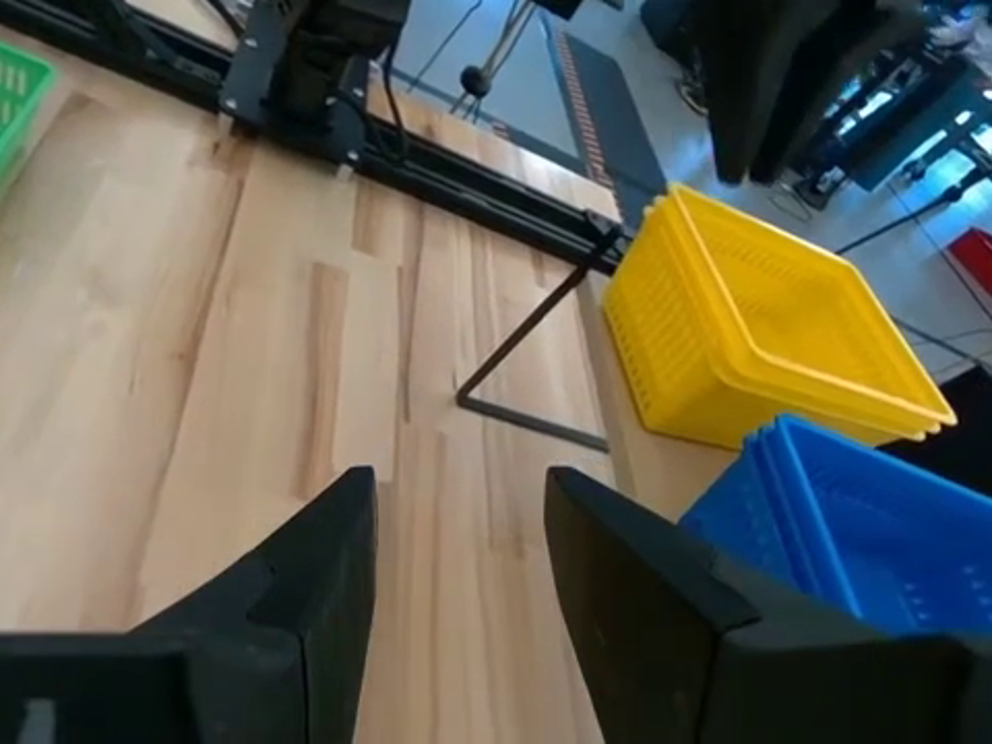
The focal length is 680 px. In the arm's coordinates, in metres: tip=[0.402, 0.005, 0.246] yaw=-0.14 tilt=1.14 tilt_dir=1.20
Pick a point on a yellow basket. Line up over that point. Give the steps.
Yellow basket: at (689, 311)
Where the gripper would land: below the image
Error right in the image ≈ 0.154 m
Error up in the image ≈ 0.166 m
Image right, in the arm's axes = (cos(yaw), sin(yaw)) = (cos(-0.14), sin(-0.14)) = (0.990, -0.140)
Image up, in the arm's axes = (-sin(yaw), cos(yaw)) = (0.140, 0.990)
Move = error right × image right + error up × image up = 0.154 × (0.990, -0.140) + 0.166 × (0.140, 0.990) = (0.176, 0.143) m
New position = tip + move = (0.402, 0.005) + (0.176, 0.143) = (0.578, 0.148) m
Distance to move = √(0.176² + 0.143²) = 0.227 m
Lined up to begin with (within 0.02 m)? 0.227 ≥ 0.02, so no
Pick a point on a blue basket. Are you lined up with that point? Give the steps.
Blue basket: at (854, 525)
Where the gripper would land: below the image
Error right in the image ≈ 0.246 m
Error up in the image ≈ 0.090 m
Image right, in the arm's axes = (cos(yaw), sin(yaw)) = (cos(-0.14), sin(-0.14)) = (0.990, -0.140)
Image up, in the arm's axes = (-sin(yaw), cos(yaw)) = (0.140, 0.990)
Move = error right × image right + error up × image up = 0.246 × (0.990, -0.140) + 0.090 × (0.140, 0.990) = (0.256, 0.055) m
New position = tip + move = (0.402, 0.005) + (0.256, 0.055) = (0.658, 0.060) m
Distance to move = √(0.256² + 0.055²) = 0.262 m
Lined up (within 0.02 m)? 0.262 ≥ 0.02, so no
